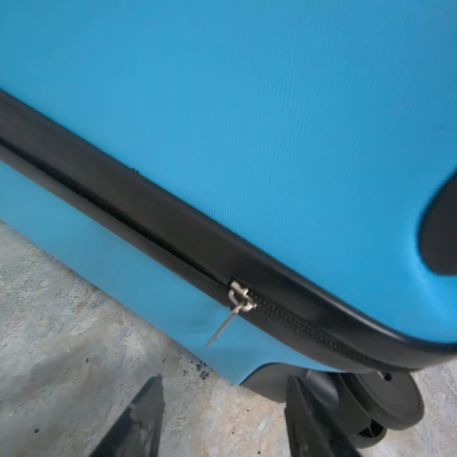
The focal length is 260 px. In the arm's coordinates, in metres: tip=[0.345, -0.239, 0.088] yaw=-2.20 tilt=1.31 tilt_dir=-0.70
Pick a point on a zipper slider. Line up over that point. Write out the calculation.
Zipper slider: at (241, 296)
Where the gripper would land: (187, 444)
Gap right in the image ≈ -0.002 m
Gap up in the image ≈ 0.016 m
Image right, in the arm's axes = (cos(yaw), sin(yaw)) = (cos(-2.20), sin(-2.20)) = (-0.589, -0.808)
Image up, in the arm's axes = (-sin(yaw), cos(yaw)) = (0.808, -0.589)
Move = gap right × image right + gap up × image up = -0.002 × (-0.589, -0.808) + 0.016 × (0.808, -0.589) = (0.014, -0.008) m
New position = tip + move = (0.345, -0.239) + (0.014, -0.008) = (0.359, -0.247) m
Length of the move = √(0.014² + (-0.008)²) = 0.016 m
Lined up before moving (within 0.02 m)? 0.016 < 0.02, so yes
